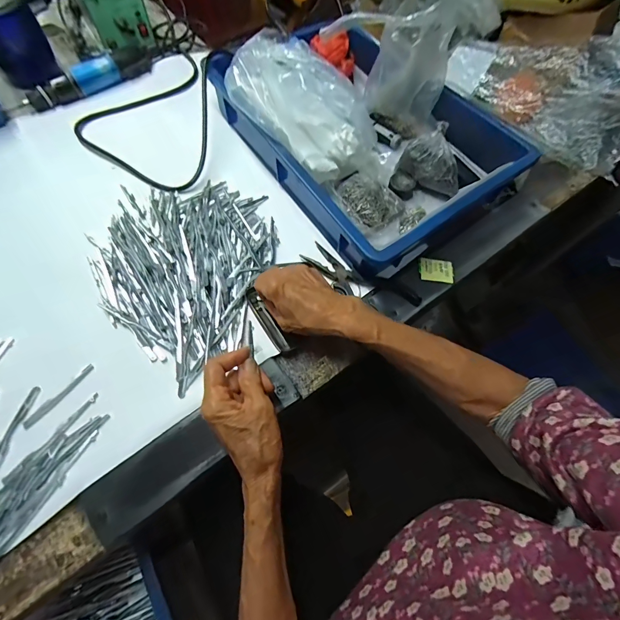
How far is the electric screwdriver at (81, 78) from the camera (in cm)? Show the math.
Opposite edges: (29, 101), (151, 53)
True span across the view ≈ 21.7 cm
Span in pixels = √((151 − 29)² + (101 − 53)²) = 131 px
Focal length ≈ 340 px
Distance from the camera = focal length × true span / span in pixels = 340 × 21.7 / 131 = 56.3 cm
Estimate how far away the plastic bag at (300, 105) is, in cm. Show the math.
Opposite edges: (244, 43), (376, 167)
True span across the view ≈ 23.5 cm
Span in pixels = √((376 − 244)² + (167 − 43)²) = 181 px
Distance from the camera = focal length × true span / span in pixels = 340 × 23.5 / 181 = 44.1 cm
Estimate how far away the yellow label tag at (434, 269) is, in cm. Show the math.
Opposite edges: (418, 268), (454, 273)
True span across the view ≈ 4.7 cm
Span in pixels = √((454 − 418)² + (273 − 268)²) = 36 px
Distance from the camera = focal length × true span / span in pixels = 340 × 4.7 / 36 = 44.4 cm
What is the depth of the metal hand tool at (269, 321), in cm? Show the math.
Opposite edges: (246, 291), (291, 350)
True span across the view ≈ 8.9 cm
Span in pixels = √((291 − 246)² + (350 − 291)²) = 74 px
Distance from the camera = focal length × true span / span in pixels = 340 × 8.9 / 74 = 40.9 cm
